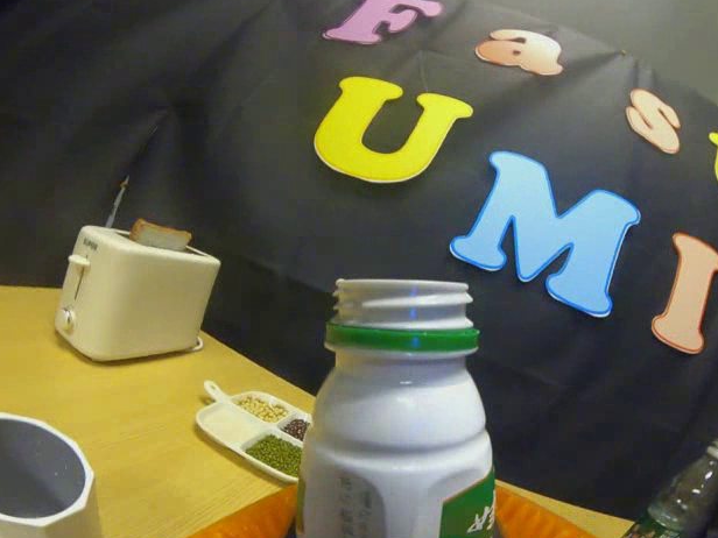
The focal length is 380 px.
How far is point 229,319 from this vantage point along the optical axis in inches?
31.14

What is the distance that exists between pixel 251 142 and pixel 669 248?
96.2 cm

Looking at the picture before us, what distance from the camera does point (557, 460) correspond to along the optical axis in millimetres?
589

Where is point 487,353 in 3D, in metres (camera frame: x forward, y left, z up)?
(0.661, -0.238, -0.175)

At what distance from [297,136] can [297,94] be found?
0.150m

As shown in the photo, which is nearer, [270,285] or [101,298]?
[101,298]

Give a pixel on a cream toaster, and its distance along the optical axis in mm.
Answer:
(134, 294), 432 mm

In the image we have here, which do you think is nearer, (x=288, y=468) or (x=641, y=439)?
(x=288, y=468)

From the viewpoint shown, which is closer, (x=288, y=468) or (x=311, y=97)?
(x=288, y=468)

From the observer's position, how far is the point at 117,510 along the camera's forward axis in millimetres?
174

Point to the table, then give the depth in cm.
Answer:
(146, 448), 27.3 cm

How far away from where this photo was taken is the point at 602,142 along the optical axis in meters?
0.668

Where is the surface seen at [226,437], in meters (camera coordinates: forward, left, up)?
(0.331, 0.138, -0.185)

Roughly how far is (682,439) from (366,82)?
1172 mm

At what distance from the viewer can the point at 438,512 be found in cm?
6.9

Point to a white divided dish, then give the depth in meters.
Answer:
(251,431), 0.358 meters

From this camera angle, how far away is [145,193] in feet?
2.962

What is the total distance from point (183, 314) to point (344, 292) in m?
0.511

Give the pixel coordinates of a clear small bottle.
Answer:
(682, 501)

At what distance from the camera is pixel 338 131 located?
799 millimetres

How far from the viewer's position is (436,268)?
0.706m
